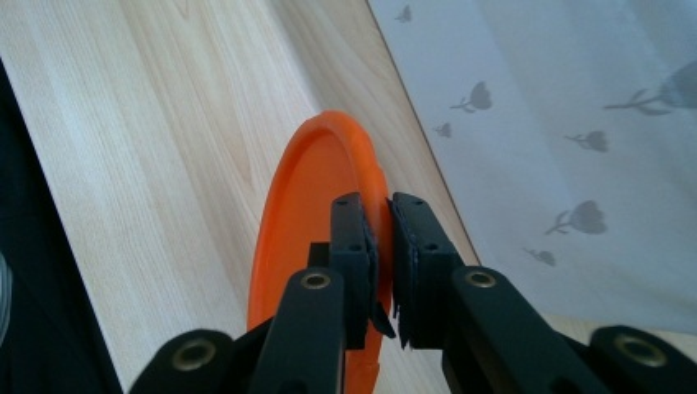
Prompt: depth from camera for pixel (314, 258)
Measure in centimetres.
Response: 8.9 cm

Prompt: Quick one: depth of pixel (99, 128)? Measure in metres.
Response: 0.252 m

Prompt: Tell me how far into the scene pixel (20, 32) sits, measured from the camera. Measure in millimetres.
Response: 252 mm

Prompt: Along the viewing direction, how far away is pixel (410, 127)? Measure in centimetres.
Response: 31.2 cm

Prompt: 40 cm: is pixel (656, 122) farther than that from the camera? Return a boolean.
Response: false

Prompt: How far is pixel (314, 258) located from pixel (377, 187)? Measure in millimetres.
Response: 35 mm

